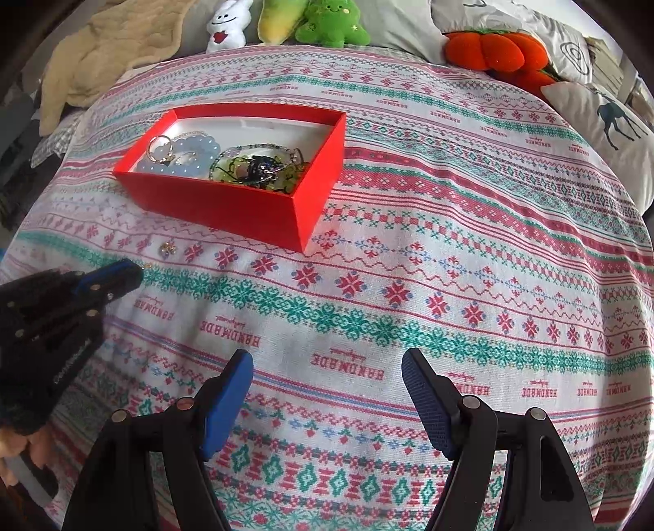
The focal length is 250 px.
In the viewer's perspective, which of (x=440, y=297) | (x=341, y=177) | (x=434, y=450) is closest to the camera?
(x=434, y=450)

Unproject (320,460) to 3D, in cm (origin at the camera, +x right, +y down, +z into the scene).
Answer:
(-0.4, 9.2, 11.1)

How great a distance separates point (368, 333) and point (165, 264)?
154 mm

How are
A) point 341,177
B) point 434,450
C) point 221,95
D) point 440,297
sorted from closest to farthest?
point 434,450 < point 440,297 < point 341,177 < point 221,95

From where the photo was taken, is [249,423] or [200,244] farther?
[200,244]

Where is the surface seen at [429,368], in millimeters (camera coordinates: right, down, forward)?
(41, 33, 92)

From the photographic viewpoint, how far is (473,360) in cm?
13.6

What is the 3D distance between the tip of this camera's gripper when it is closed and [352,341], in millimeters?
18

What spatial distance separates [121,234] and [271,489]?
0.782 ft

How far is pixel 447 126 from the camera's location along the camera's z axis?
0.244m

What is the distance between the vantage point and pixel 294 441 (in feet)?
0.377

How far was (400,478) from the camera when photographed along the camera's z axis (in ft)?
0.351

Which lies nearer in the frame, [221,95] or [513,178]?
[513,178]

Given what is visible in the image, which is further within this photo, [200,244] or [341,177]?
[341,177]

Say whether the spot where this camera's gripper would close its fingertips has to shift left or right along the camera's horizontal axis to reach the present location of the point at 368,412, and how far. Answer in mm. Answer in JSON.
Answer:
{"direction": "right", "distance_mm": 21}

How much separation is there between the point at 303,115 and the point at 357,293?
14.1 centimetres

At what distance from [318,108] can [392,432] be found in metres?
0.218

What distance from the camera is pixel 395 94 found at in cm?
25.6

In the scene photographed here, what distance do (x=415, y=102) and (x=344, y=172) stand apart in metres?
0.185

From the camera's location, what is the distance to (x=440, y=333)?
0.472 ft

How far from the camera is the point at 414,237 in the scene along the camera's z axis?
16.5cm

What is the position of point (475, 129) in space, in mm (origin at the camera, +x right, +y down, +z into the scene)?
(191, -205, 239)

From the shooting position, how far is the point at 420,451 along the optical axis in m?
0.116

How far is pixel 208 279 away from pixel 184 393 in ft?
0.254

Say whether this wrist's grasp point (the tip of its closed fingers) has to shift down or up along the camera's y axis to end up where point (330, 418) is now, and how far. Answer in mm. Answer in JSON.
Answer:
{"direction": "down", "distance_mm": 35}

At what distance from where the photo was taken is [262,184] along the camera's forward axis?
0.136 m

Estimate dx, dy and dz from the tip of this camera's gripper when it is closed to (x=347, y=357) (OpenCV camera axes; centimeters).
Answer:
(1.0, 0.3, 0.8)
